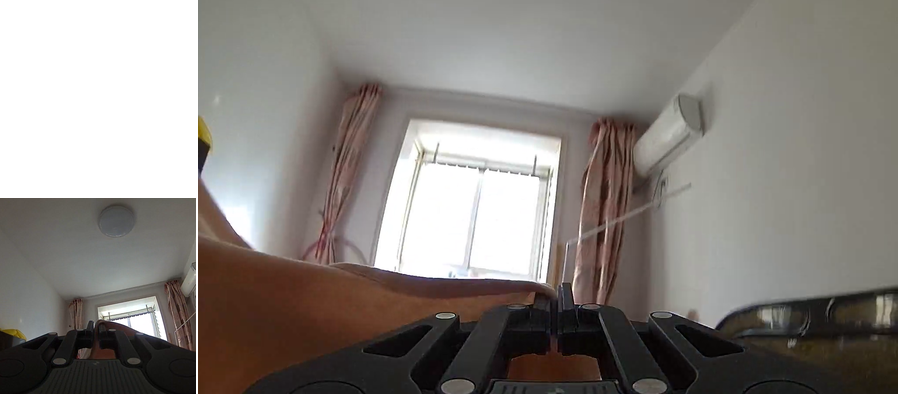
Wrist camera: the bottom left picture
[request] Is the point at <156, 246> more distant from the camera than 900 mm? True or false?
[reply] True.
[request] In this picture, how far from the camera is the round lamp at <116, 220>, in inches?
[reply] About 57 in.
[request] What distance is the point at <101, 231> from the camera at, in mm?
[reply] I'd estimate 1601 mm.
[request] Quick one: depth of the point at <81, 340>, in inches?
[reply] Its depth is about 4 in.
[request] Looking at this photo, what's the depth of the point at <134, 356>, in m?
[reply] 0.06 m, roughly.
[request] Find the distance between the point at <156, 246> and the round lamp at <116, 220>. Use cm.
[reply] 86 cm or so.
